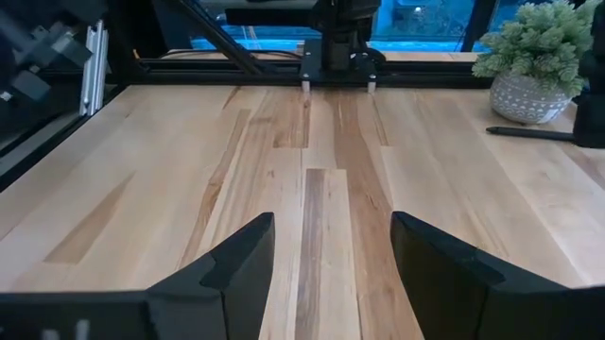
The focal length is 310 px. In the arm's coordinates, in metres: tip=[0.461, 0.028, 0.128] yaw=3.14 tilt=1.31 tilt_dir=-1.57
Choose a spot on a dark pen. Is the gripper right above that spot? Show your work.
Dark pen: at (529, 134)
Going straight down, the gripper lands: below the picture
Error right in the picture ~ 0.269 m
Error up in the picture ~ 0.262 m
Picture right, in the arm's axes = (cos(yaw), sin(yaw)) = (cos(3.14), sin(3.14)) = (-1.000, 0.002)
Picture up, in the arm's axes = (-sin(yaw), cos(yaw)) = (-0.002, -1.000)
Move = error right * picture right + error up * picture up = 0.269 * (-1.000, 0.002) + 0.262 * (-0.002, -1.000) = (-0.270, -0.261) m
Goal = tip + move = (0.461, 0.028) + (-0.270, -0.261) = (0.191, -0.233) m
Length of the move = sqrt((-0.270)**2 + (-0.261)**2) = 0.376 m
Lined up (within 0.02 m)? 0.376 >= 0.02, so no
